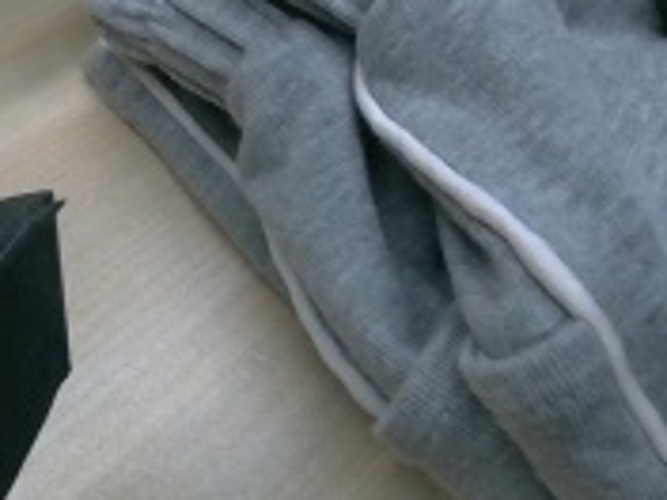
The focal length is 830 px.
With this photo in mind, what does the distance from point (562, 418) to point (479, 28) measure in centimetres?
6.9

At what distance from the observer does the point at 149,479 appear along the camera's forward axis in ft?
0.432

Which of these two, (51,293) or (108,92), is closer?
(51,293)

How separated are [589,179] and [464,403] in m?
0.040

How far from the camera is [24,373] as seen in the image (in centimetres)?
8.5

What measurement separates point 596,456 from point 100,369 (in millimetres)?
80

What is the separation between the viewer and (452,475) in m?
0.118

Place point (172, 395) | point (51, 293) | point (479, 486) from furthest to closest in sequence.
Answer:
point (172, 395) > point (479, 486) > point (51, 293)

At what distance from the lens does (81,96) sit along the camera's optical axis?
16.8cm

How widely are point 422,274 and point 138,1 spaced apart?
7.8 cm

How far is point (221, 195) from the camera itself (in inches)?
6.00

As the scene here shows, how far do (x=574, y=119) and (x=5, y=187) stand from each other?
0.104 meters

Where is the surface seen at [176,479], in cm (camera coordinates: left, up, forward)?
(2.5, -3.6, 13.2)

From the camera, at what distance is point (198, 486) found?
13.2cm

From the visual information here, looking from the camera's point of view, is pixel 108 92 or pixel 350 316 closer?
pixel 350 316

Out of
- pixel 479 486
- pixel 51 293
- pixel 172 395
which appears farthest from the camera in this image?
pixel 172 395

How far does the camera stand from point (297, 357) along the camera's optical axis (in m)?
0.143

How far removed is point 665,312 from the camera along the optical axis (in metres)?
0.113

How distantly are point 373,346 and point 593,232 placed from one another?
0.036m

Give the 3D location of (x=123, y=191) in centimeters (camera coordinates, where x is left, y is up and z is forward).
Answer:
(4.1, 1.1, 15.7)

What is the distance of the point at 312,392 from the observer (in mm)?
140

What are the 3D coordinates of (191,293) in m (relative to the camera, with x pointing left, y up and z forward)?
(0.026, -0.008, 0.149)

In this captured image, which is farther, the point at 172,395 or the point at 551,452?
the point at 172,395
